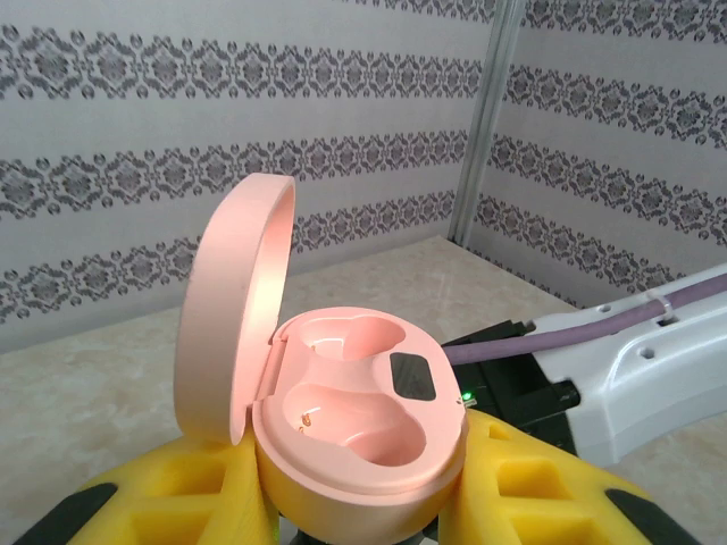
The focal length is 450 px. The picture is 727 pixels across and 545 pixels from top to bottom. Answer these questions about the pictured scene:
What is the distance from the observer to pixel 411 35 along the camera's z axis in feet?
2.488

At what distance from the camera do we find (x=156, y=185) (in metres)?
0.609

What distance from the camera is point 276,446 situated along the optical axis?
7.1 cm

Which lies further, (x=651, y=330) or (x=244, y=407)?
(x=651, y=330)

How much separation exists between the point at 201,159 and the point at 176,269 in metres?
0.171

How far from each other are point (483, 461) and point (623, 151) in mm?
848

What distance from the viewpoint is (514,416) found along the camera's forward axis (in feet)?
0.630

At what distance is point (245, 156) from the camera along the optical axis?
2.202 feet

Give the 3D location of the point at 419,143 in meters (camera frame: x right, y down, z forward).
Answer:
(0.126, -0.261, 0.880)

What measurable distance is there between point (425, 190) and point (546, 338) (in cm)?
77.3

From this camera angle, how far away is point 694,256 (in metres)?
0.707

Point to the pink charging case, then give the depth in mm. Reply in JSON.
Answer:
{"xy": [364, 436], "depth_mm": 81}

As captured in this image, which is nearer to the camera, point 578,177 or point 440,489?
point 440,489

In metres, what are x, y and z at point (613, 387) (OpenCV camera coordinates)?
(0.109, 0.047, 0.187)

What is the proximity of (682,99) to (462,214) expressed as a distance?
0.456 meters

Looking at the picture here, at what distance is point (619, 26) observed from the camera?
2.344 ft

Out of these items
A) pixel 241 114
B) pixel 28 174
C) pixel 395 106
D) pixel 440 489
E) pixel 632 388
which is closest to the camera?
pixel 440 489

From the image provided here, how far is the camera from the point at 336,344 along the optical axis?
0.358 ft
